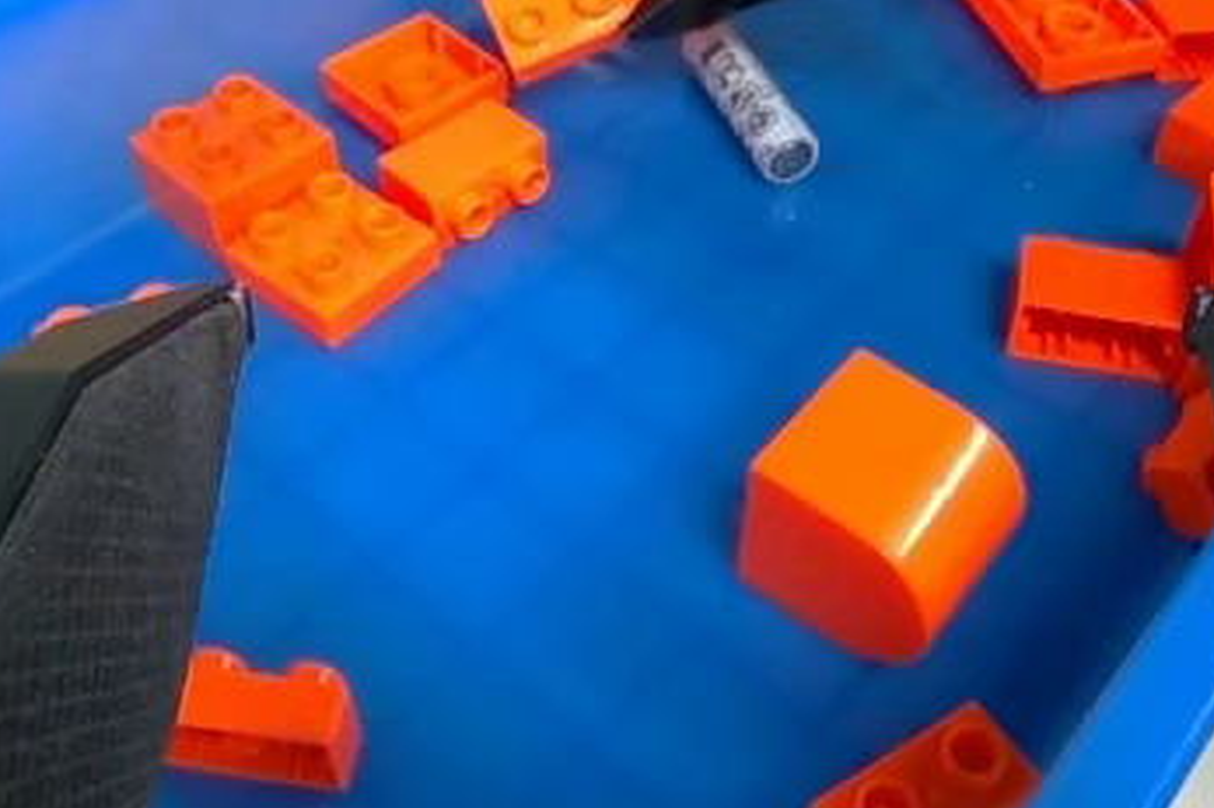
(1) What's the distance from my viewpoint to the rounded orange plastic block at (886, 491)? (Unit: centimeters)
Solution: About 20.1 cm.
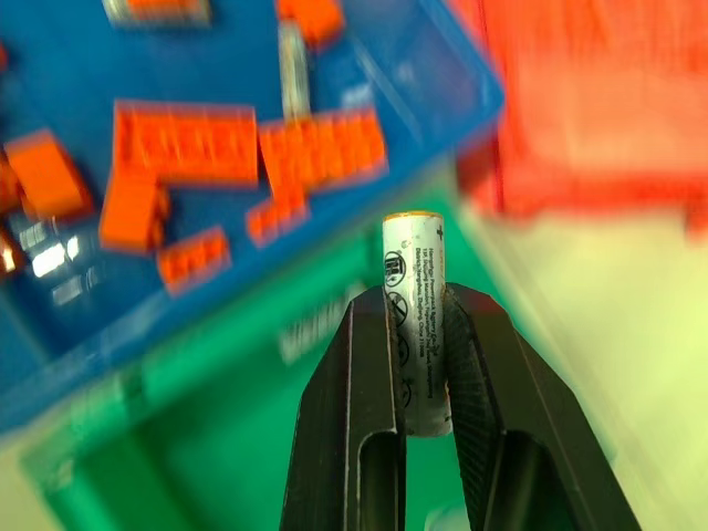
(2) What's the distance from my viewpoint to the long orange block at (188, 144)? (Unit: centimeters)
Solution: About 19.6 cm.
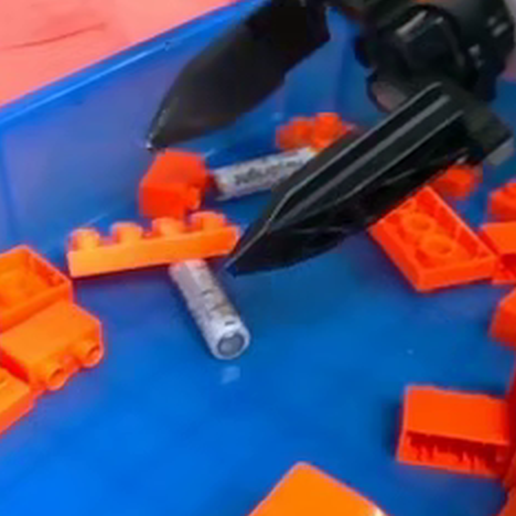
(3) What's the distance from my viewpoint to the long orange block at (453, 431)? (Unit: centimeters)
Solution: About 24.7 cm.
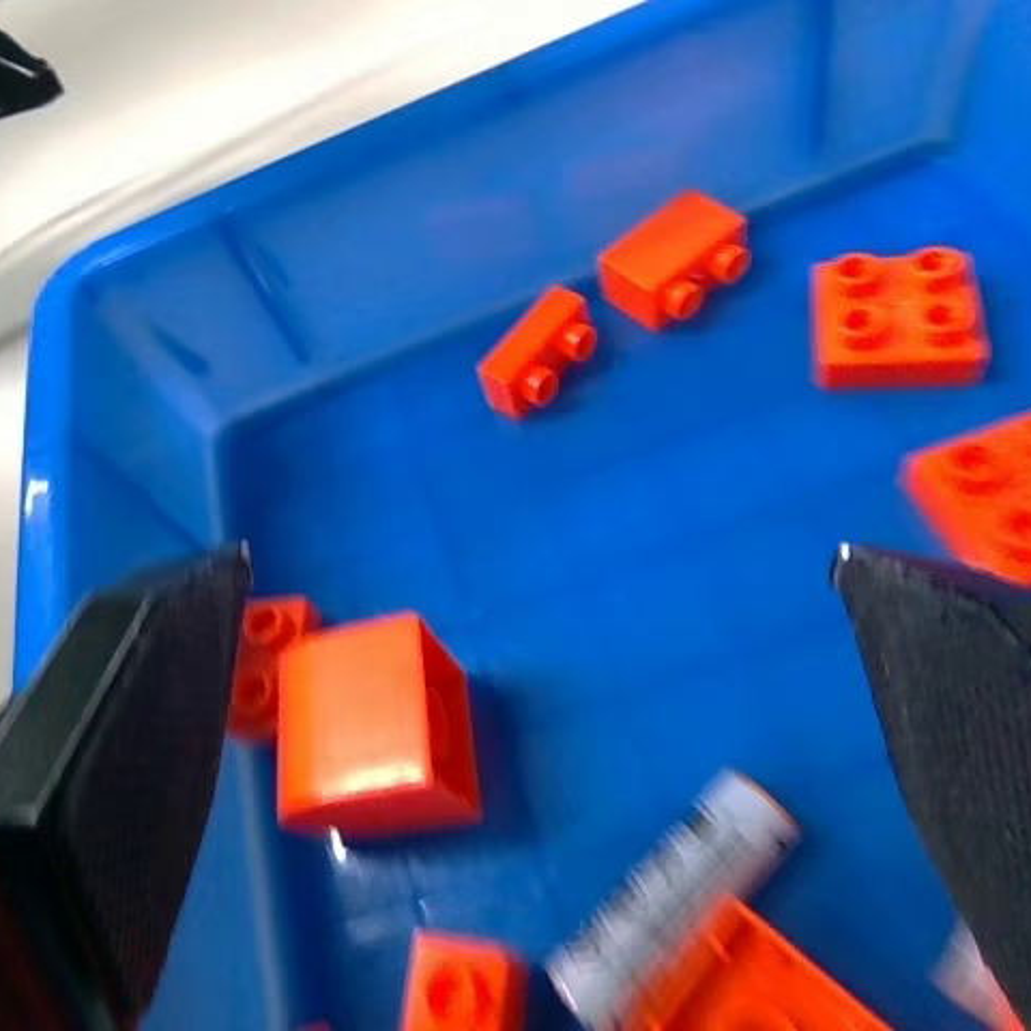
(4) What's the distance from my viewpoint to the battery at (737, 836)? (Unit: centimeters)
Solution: About 14.4 cm.
